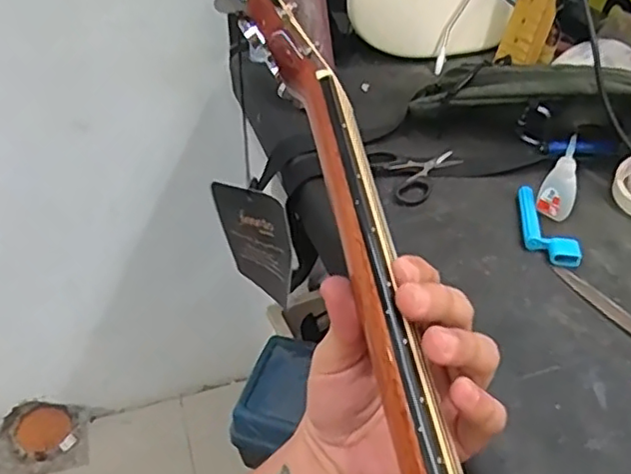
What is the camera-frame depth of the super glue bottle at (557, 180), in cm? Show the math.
Edges: (577, 134), (546, 216)
Physical span across the view ≈ 8.5 cm
Span in pixels = sqrt((577 - 546)^2 + (216 - 134)^2) = 88 px
Focal length ≈ 630 px
Distance from the camera = focal length * physical span / span in pixels = 630 * 8.5 / 88 = 60.9 cm
